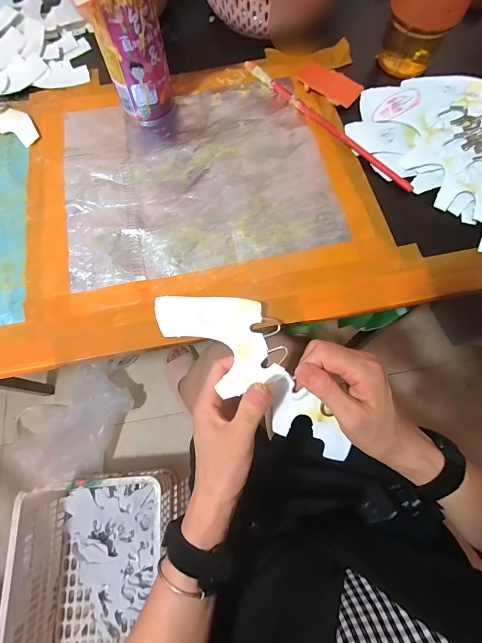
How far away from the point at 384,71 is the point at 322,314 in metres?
0.349

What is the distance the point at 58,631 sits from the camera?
30.46 inches

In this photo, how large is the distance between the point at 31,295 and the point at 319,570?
36.1cm

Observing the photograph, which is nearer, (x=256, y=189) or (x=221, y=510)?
(x=221, y=510)

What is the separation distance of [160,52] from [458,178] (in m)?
0.338

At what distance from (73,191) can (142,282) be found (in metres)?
0.136

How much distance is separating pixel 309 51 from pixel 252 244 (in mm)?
296

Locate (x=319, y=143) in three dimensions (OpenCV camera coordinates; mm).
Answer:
(91, -206, 372)

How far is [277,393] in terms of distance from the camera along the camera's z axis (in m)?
0.275

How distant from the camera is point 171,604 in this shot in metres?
0.248

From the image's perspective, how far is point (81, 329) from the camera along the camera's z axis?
29.7cm

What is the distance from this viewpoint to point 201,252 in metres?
0.325

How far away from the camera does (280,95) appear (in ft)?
1.297

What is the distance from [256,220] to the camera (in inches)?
13.20

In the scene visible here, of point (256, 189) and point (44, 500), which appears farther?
point (44, 500)

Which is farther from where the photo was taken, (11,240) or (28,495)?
(28,495)

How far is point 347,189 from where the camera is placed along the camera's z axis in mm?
356

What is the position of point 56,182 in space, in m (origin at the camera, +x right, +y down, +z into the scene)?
(-0.200, -0.151, 0.349)

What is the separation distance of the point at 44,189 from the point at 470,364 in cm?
111.1

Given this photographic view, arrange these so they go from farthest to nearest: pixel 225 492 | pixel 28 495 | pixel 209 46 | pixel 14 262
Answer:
pixel 28 495 → pixel 209 46 → pixel 14 262 → pixel 225 492

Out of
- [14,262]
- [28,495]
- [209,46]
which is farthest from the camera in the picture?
[28,495]

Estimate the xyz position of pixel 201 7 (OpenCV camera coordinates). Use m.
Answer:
(-0.053, -0.422, 0.431)

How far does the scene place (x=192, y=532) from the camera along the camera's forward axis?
0.258 metres
